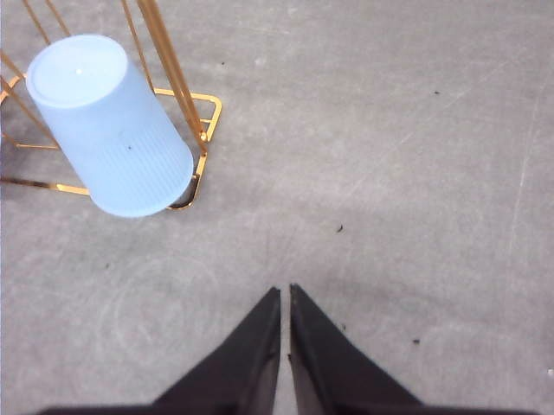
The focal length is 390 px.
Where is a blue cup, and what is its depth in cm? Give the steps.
Location: (122, 144)
Edge pixels: (56, 42), (163, 208)
Span in pixels = sqrt((163 - 56)^2 + (208 - 42)^2) = 197 px
Physical span: about 12.6 cm
Distance = focal length * physical span / span in pixels = 390 * 12.6 / 197 = 24.9 cm
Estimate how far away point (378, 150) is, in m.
0.370
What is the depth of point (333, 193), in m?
0.351
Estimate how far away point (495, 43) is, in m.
0.430
